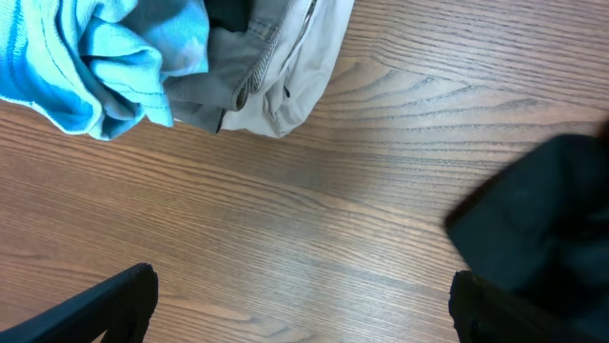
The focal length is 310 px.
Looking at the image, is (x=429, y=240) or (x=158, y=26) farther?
(x=429, y=240)

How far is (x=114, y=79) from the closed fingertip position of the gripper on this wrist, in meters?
0.118

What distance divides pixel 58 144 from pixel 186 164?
14.7 cm

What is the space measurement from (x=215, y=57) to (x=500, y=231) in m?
0.279

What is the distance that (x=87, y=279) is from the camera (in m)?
0.368

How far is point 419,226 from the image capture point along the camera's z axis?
29.2 centimetres

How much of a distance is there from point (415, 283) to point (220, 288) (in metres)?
0.208

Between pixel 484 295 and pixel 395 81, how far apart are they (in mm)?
216

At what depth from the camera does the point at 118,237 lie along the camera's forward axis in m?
0.346

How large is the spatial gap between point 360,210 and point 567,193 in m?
0.178

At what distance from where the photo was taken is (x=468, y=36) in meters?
0.247

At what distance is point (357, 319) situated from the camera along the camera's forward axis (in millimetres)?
327

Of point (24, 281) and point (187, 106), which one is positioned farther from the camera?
point (24, 281)

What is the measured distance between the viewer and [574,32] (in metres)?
0.235

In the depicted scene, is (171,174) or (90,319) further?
(171,174)

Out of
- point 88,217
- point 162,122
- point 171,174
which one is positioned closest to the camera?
point 162,122

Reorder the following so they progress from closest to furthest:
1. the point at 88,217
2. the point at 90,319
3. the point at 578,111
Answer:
the point at 90,319 → the point at 578,111 → the point at 88,217

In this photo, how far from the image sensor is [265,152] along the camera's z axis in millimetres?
296

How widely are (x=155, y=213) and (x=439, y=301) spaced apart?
308 mm

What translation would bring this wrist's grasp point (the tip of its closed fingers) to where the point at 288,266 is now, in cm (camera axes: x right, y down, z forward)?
(-1.7, 6.4, 22.7)

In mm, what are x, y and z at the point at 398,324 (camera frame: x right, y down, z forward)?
(96, 159, 321)

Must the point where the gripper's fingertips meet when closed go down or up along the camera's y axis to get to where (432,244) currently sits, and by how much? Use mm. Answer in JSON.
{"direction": "down", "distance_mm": 35}

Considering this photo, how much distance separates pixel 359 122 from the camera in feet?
0.905

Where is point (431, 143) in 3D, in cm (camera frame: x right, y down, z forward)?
(11.0, -2.5, 27.1)

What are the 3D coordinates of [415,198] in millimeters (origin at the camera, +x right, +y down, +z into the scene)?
(101, 24, 285)

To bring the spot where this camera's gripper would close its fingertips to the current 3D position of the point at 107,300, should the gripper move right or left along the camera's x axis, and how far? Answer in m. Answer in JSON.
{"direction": "left", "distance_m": 0.046}

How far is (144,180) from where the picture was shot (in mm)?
324
